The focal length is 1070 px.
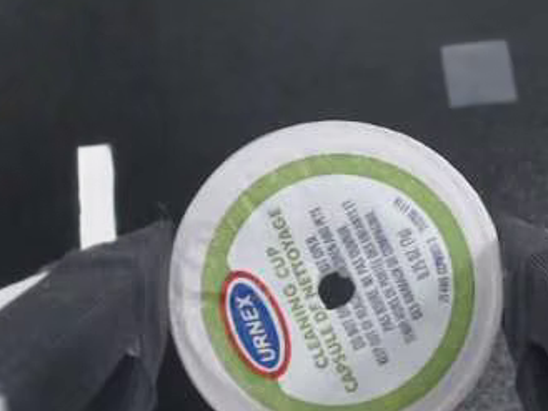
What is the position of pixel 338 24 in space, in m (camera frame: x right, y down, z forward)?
(0.018, -0.052, 0.302)

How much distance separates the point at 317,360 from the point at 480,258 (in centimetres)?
2.3

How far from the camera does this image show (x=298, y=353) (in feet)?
0.423

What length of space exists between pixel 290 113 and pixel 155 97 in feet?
0.124

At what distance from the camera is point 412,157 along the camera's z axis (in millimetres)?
128

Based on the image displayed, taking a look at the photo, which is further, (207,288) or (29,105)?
(29,105)

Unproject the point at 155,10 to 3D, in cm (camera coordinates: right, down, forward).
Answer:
(-3.4, -5.6, 30.7)

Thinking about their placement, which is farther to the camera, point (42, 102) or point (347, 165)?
point (42, 102)

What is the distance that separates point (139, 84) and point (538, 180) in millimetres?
113

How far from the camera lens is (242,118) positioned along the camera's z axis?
11.65 inches

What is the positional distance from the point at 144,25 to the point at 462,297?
0.199 metres

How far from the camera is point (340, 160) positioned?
12.9 centimetres

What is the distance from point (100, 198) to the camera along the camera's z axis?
0.286 m

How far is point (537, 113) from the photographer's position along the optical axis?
11.31 inches

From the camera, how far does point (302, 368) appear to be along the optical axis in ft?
0.423

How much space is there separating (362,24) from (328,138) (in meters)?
0.177

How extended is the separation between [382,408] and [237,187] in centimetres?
3.2

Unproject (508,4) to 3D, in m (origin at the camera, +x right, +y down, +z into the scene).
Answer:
(0.066, -0.057, 0.297)

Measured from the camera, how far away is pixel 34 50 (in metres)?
0.306

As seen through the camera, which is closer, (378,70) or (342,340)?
(342,340)

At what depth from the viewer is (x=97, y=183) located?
11.31 inches
